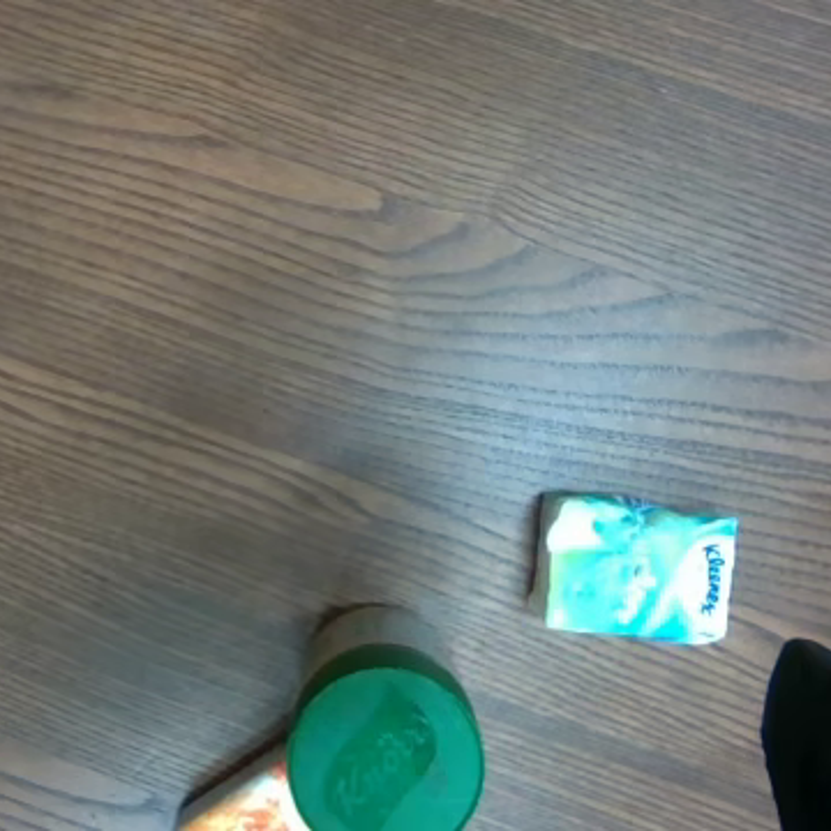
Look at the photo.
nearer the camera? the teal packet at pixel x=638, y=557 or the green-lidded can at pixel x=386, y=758 green-lidded can
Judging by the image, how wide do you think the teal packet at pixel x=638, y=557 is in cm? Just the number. 5.3
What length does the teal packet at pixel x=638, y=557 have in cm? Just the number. 7.5
